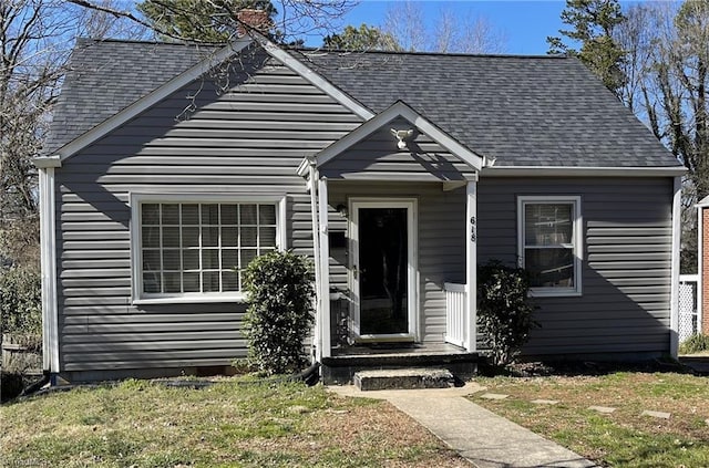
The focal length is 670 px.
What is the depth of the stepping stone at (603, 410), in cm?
732.4
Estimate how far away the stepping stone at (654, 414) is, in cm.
704.3
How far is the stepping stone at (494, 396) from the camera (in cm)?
807.4
